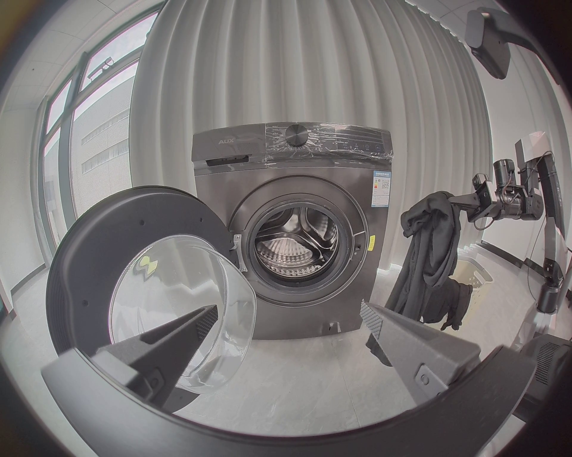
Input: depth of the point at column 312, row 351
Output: 558mm
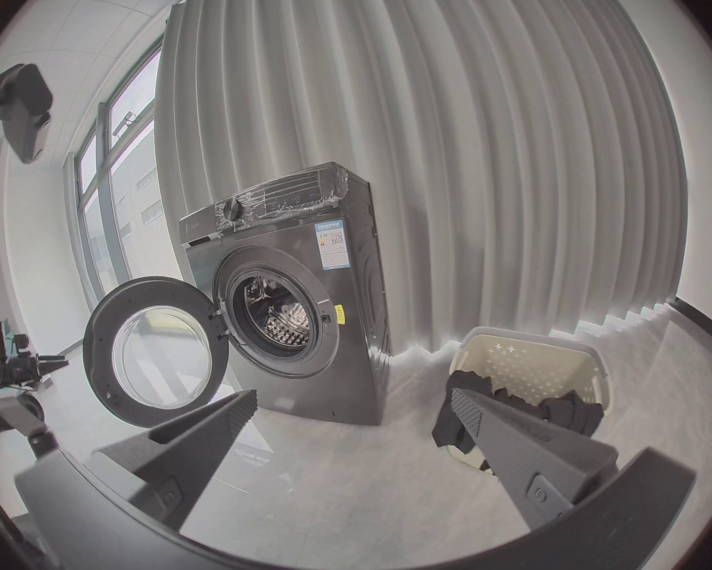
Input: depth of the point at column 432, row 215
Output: 793mm
